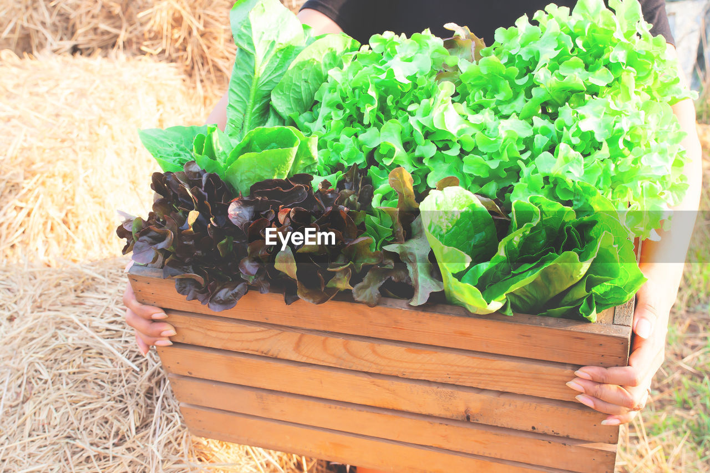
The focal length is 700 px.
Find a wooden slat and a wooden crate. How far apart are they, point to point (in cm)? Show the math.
Wooden slat: at (417, 325), depth ≈ 66.8 cm
Wooden crate: at (392, 382), depth ≈ 71.8 cm
Difference across the image ≈ 6.9 cm
Depth difference = 71.8 − 66.8 = 5.0 cm
Straight-line distance = √(difference across the image² + depth difference²) = √(6.9² + 5.0²) = 8.5 cm
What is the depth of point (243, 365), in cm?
76.8
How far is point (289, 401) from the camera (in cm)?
78.3
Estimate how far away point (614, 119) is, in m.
0.655
